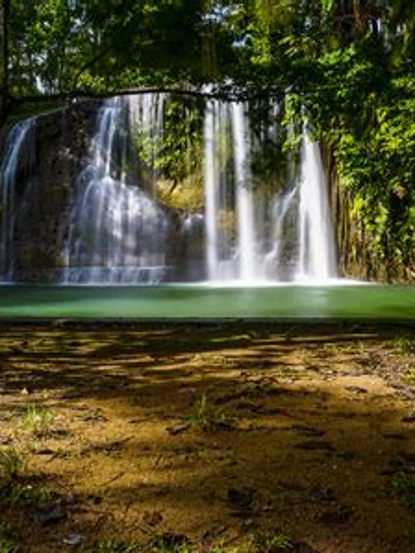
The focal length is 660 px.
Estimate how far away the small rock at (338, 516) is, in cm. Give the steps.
Endpoints: (318, 520), (354, 511)
True size: about 13.9 cm
Size in the image = sqrt((354 - 318)^2 + (520 - 511)^2) = 37 px
Distance from the camera = focal length * true size / size in the image = 660 * 13.9 / 37 = 247.9 cm
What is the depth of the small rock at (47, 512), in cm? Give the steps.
Endpoints: (33, 520), (65, 509)
True size: about 12.7 cm
Size in the image = sqrt((65 - 33)^2 + (520 - 509)^2) = 34 px
Distance from the camera = focal length * true size / size in the image = 660 * 12.7 / 34 = 246.5 cm
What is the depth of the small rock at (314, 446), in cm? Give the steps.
Endpoints: (294, 445), (334, 447)
True size: about 19.8 cm
Size in the image = sqrt((334 - 294)^2 + (447 - 445)^2) = 40 px
Distance from the camera = focal length * true size / size in the image = 660 * 19.8 / 40 = 326.7 cm
